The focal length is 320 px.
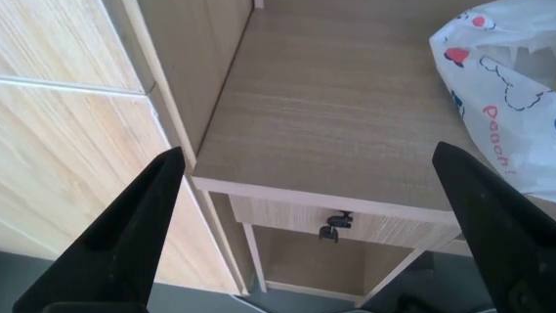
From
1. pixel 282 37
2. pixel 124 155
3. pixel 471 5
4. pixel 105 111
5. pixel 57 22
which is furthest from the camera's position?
pixel 471 5

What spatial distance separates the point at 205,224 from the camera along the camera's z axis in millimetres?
483

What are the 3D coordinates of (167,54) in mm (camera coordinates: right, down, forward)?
(-93, -86, 277)

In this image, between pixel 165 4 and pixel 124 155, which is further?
pixel 124 155

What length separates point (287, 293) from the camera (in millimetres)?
941

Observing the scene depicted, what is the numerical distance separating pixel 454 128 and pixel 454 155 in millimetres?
320

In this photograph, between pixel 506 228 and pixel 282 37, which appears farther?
pixel 282 37

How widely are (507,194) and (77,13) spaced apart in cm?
25.6

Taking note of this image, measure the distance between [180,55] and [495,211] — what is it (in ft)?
0.920

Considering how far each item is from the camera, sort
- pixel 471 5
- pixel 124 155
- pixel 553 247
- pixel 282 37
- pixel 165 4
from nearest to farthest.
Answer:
pixel 553 247, pixel 165 4, pixel 124 155, pixel 282 37, pixel 471 5

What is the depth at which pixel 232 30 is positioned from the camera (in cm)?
45.1

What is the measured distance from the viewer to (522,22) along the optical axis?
16.26 inches

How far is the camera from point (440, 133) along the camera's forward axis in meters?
0.391

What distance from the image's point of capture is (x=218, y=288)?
84.1 cm

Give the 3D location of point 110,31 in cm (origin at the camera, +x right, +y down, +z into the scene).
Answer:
(-11.3, -8.4, 22.2)

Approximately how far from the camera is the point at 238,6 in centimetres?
46.8

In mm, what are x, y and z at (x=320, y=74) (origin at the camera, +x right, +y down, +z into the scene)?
(61, -111, 450)

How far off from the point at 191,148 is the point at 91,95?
110 mm

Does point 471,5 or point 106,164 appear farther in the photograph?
point 471,5

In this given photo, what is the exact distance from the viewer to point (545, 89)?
0.948 ft

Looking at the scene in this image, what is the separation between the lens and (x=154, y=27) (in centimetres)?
25.1

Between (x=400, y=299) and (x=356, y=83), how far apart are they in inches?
30.02

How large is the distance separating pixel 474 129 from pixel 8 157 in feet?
1.830
